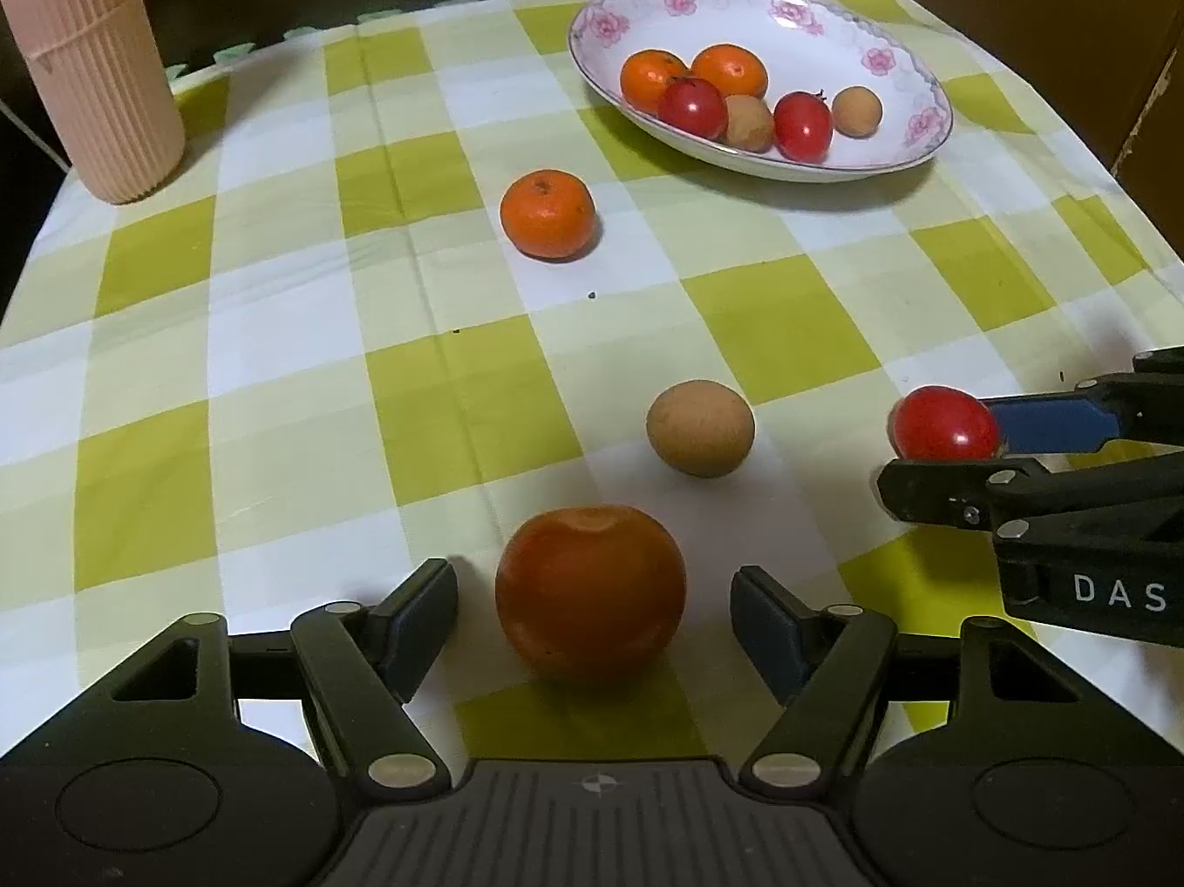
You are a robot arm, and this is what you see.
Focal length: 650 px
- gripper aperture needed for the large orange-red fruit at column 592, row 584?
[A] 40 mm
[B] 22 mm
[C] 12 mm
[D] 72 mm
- [A] 40 mm
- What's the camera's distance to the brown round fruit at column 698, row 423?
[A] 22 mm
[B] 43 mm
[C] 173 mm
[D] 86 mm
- [C] 173 mm
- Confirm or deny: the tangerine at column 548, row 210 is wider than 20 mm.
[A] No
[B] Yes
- [B] Yes
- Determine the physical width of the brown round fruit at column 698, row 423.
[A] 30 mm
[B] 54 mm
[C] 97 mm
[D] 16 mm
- [A] 30 mm
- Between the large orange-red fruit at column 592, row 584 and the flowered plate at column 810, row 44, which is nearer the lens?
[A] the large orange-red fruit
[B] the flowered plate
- [A] the large orange-red fruit
